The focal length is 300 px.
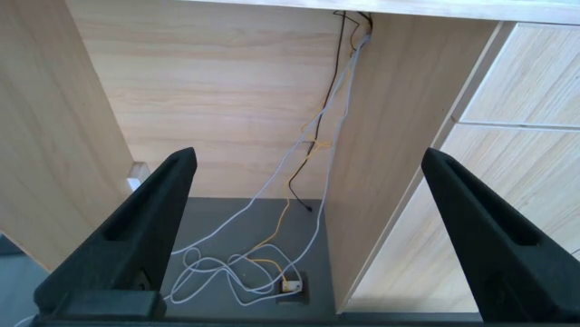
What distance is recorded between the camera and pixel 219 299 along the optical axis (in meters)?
1.002

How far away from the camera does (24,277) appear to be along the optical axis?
112.1 cm

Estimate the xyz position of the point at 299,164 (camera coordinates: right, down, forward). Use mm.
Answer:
(34, -29, 1106)

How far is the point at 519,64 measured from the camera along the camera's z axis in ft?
1.099

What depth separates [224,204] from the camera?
120.9 centimetres

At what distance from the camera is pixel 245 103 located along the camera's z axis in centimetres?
91.8

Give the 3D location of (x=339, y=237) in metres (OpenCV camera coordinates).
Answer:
(0.154, 0.201, 0.965)

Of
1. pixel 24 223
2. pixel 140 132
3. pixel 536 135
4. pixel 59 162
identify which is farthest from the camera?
pixel 140 132

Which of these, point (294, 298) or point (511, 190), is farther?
point (294, 298)

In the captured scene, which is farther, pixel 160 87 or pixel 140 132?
pixel 140 132

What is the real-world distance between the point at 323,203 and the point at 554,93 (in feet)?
2.932

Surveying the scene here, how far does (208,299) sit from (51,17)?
0.859 meters

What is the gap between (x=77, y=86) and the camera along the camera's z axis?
77.3 cm

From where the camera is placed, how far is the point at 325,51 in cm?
80.4

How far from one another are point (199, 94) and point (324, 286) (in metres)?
0.731

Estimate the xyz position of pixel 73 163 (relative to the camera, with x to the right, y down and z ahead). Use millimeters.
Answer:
(-536, -24, 765)

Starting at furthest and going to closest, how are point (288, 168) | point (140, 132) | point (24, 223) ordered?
1. point (288, 168)
2. point (140, 132)
3. point (24, 223)

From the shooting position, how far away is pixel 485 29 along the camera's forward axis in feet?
1.139

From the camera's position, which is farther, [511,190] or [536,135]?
[511,190]

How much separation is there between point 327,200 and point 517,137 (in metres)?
0.775

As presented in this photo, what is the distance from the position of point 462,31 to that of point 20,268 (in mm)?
1473

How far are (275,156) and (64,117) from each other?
1.965ft

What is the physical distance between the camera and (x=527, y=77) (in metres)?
0.346
